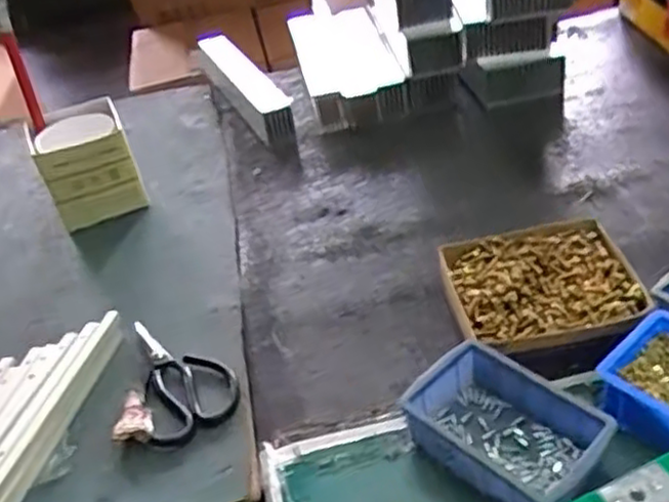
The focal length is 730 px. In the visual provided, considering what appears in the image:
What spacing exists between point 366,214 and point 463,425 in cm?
34.7

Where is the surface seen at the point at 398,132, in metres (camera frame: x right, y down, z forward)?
(0.091, -0.169, 1.038)

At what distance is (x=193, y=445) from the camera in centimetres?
63.5

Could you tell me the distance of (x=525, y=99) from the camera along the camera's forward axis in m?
1.03

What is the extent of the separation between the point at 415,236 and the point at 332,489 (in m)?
0.34

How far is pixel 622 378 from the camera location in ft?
1.88

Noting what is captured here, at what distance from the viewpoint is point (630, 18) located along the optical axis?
1.18m

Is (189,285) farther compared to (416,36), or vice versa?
(416,36)

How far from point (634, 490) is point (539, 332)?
34.2 cm

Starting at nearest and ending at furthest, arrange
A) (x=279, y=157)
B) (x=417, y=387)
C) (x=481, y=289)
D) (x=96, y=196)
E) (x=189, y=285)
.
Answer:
(x=417, y=387)
(x=481, y=289)
(x=189, y=285)
(x=96, y=196)
(x=279, y=157)

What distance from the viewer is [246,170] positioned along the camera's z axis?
99.4cm

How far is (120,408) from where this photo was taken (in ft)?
2.22

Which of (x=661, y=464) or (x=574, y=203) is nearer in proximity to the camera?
(x=661, y=464)

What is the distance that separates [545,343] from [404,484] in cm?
17.6

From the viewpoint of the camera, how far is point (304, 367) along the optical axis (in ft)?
2.25

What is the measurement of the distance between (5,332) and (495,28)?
0.72 meters

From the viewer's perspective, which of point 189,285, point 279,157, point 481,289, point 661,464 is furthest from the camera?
point 279,157

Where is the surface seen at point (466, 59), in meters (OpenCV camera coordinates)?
(0.190, -0.275, 1.041)

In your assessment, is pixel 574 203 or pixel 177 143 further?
pixel 177 143

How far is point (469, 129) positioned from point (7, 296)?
63.3 cm

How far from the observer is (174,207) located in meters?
0.93

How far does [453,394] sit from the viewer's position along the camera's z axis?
24.37 inches

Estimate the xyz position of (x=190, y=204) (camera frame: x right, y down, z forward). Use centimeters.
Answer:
(-18.3, -5.9, 93.7)
